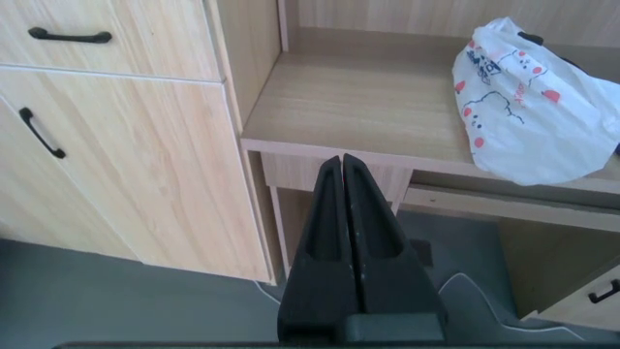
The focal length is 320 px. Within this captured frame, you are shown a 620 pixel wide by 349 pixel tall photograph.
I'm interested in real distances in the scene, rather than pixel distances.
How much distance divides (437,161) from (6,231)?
43.74 inches

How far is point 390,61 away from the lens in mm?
669

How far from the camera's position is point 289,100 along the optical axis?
0.582 meters

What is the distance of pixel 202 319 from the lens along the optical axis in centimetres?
84.3

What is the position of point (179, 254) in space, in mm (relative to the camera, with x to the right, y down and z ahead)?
(-341, 192, 814)

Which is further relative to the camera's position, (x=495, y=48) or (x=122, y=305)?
(x=122, y=305)

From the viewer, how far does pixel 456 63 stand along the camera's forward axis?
1.934 feet

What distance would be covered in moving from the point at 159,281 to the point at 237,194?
486mm

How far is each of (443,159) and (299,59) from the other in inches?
14.27

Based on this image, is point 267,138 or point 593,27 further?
point 593,27

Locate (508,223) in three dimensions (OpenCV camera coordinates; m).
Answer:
(0.638, 0.141, 1.024)

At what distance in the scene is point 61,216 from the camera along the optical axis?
75.9cm

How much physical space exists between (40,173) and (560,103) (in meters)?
0.917

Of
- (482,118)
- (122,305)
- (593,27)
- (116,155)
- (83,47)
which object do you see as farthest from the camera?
(122,305)

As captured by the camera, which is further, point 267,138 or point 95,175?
point 95,175

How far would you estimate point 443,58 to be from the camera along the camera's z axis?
67.7 cm

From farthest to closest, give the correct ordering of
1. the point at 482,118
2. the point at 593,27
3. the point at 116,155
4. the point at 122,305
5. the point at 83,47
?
the point at 122,305 > the point at 593,27 > the point at 116,155 > the point at 482,118 > the point at 83,47

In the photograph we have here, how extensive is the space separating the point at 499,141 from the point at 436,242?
669 mm

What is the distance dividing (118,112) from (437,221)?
99.9 centimetres

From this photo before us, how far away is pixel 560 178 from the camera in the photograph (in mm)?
447

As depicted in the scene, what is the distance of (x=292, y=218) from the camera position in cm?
80.3

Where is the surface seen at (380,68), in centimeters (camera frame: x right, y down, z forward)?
(14.1, -23.0, 65.0)

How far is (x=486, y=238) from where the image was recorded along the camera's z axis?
1.072 meters
